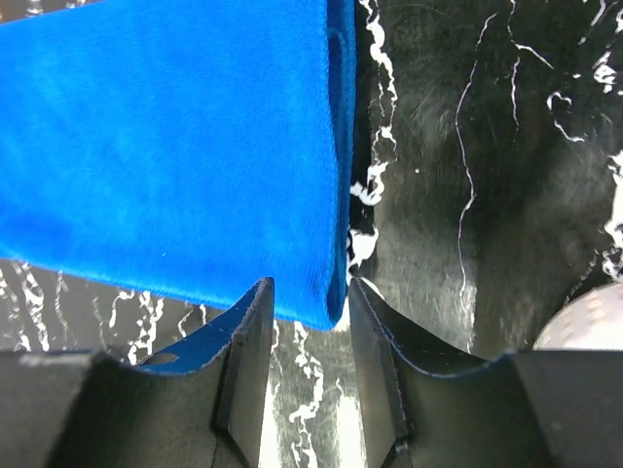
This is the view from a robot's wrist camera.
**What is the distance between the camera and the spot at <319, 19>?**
approx. 6.7 in

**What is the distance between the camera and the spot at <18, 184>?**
approx. 11.7 in

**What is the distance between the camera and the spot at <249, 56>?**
approx. 7.4 in

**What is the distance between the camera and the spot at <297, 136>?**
approx. 7.5 in

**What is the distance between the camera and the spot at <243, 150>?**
approx. 8.1 in

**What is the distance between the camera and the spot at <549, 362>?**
approx. 1.3 in

